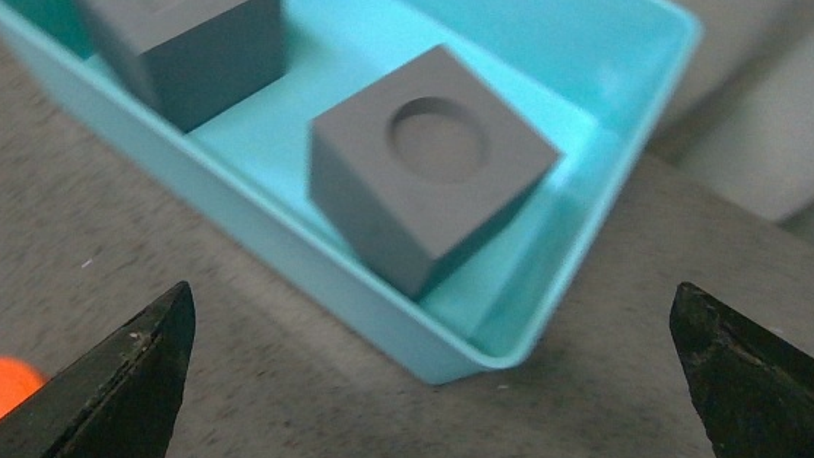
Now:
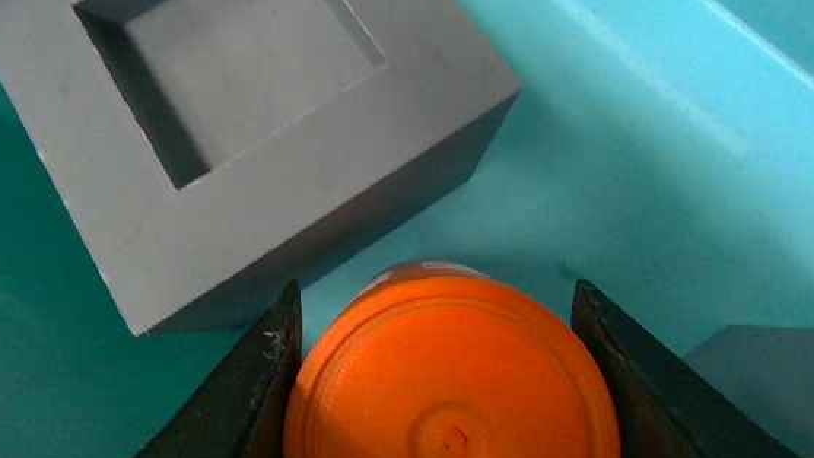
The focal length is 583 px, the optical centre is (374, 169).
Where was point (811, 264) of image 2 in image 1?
[590, 91]
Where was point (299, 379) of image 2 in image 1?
on the gripper
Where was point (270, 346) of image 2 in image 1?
on the gripper
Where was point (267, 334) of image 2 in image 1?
on the gripper
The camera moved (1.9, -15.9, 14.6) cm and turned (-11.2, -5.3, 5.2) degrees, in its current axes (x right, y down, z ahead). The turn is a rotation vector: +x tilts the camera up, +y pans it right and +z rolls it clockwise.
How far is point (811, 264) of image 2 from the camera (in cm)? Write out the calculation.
Same point in image 1: (590, 91)
Lens distortion: small
With the camera's turn undone = (590, 91) rotated by (11.2, 5.3, -5.2) degrees = (653, -60)
Parallax in y = -60 − 264 = -324 px
Pixels from centre = -60 − 169 = -229 px
Depth = (focal length × move down − pixels from centre × move ahead) ÷ parallax = (583 × (-15.9) − (-229) × 14.6) ÷ (-324) = (-9269.7 − (-3343.4)) ÷ (-324) = -5926.3 ÷ (-324) = 18.3 cm
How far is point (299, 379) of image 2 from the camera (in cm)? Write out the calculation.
Same point in image 1: it moves with the camera, so can't triangulate
Depth by eye ≈ 8.1 cm
